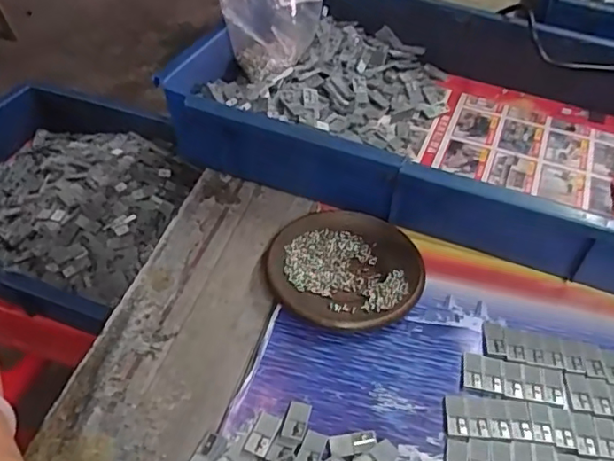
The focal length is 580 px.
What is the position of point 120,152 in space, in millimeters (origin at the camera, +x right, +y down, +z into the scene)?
(-227, -94, 733)

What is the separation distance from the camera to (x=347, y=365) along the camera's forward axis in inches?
15.04

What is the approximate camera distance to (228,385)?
0.37 meters

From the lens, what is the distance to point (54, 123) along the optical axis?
81.2 centimetres

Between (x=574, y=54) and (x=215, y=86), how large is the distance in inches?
14.15

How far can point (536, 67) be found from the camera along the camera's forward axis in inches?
23.93

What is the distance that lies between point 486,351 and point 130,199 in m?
0.43

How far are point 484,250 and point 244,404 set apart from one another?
0.745 feet

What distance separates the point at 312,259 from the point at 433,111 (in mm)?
248

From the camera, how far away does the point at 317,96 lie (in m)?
0.55

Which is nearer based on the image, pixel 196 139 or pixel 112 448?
pixel 112 448

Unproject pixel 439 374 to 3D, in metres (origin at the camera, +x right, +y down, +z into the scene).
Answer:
(0.090, 0.097, 0.378)

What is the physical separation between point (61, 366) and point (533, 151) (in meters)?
0.55

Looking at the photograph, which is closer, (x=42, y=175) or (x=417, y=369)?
(x=417, y=369)

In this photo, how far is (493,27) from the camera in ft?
1.98

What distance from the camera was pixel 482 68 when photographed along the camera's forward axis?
0.64 m

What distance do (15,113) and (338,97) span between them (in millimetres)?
484

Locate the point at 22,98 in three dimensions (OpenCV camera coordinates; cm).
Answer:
(-37.2, -17.1, 79.9)

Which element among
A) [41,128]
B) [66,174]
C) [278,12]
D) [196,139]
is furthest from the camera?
[41,128]

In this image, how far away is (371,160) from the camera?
41.9 cm

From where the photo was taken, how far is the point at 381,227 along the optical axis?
456 mm

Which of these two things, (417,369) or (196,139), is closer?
(417,369)

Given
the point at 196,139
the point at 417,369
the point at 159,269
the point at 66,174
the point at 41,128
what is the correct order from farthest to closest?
the point at 41,128 → the point at 66,174 → the point at 196,139 → the point at 159,269 → the point at 417,369
